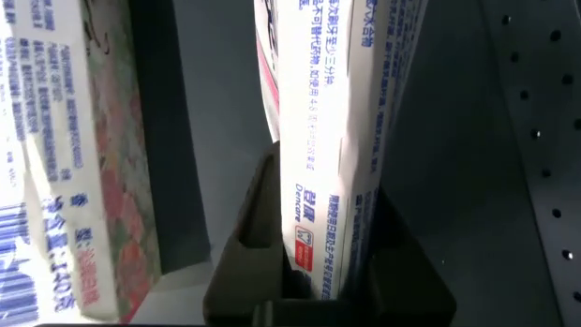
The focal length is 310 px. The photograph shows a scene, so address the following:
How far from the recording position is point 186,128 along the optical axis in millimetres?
166

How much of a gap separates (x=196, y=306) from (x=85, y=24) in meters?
0.137

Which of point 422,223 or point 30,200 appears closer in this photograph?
point 30,200

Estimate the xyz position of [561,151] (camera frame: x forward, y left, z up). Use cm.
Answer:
(17.4, -15.5, 0.7)

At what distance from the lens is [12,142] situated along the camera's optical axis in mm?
90

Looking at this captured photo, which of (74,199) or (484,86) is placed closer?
(74,199)

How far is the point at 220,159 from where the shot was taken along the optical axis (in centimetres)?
16.7

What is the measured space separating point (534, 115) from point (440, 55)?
0.066 meters

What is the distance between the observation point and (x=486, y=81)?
0.201 meters

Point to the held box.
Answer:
(334, 127)

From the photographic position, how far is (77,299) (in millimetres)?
89

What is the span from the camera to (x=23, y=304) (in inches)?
3.39

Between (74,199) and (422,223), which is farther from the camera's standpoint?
(422,223)

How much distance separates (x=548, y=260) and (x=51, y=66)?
27.0cm

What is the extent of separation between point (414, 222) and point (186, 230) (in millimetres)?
134

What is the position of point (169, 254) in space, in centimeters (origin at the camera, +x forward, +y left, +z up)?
(15.9, 6.3, -4.7)

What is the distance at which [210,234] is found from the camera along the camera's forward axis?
163mm

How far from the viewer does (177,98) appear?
0.550 ft
